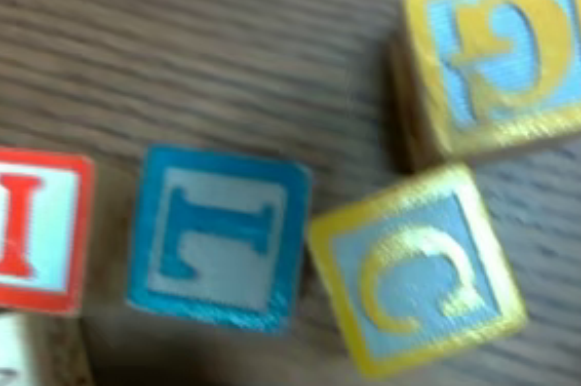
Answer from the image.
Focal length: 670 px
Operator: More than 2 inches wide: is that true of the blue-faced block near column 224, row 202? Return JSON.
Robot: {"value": false}
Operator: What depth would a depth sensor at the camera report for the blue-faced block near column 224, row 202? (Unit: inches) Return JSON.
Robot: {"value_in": 4.6}
